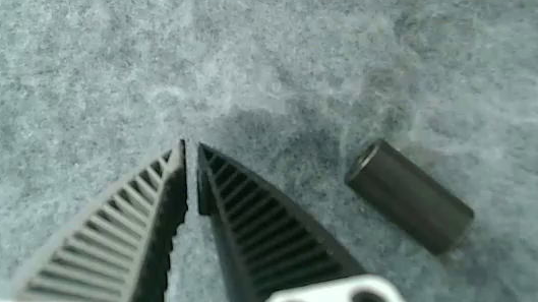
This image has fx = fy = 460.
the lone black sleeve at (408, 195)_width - 0.016 meters
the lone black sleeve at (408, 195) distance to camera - 0.125 meters
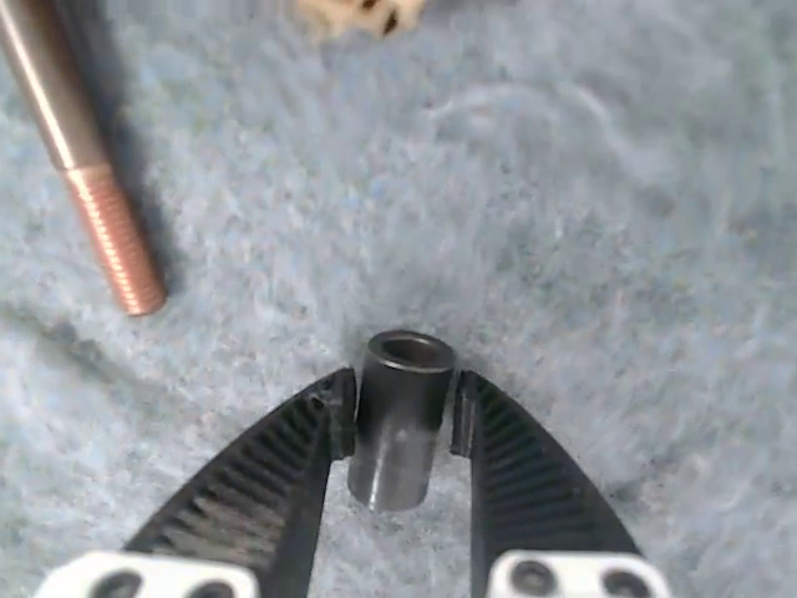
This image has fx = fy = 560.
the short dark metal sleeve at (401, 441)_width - 0.017 meters
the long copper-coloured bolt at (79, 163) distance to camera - 0.102 meters
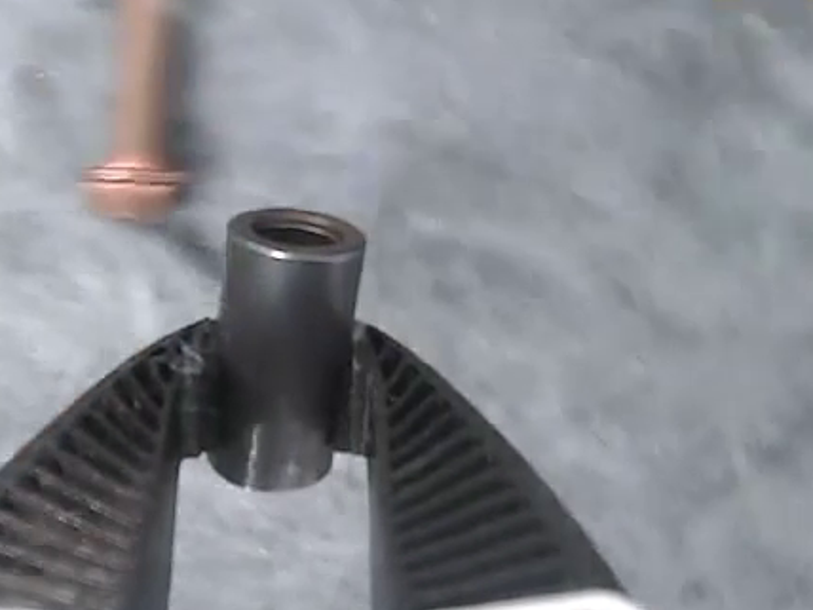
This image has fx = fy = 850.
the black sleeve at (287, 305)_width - 0.018 meters
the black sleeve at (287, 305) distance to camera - 0.109 meters
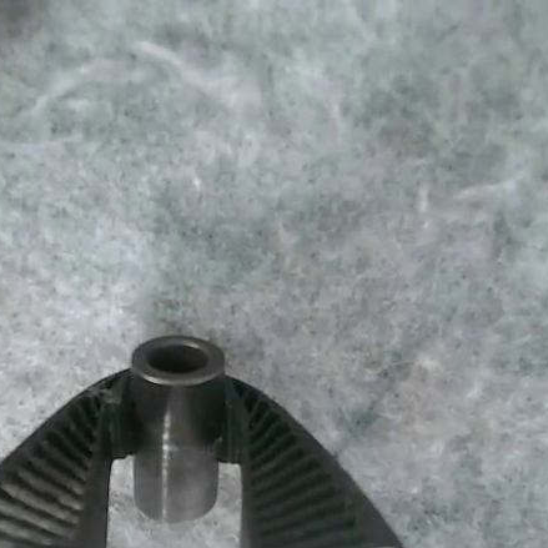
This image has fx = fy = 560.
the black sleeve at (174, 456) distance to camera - 0.112 meters
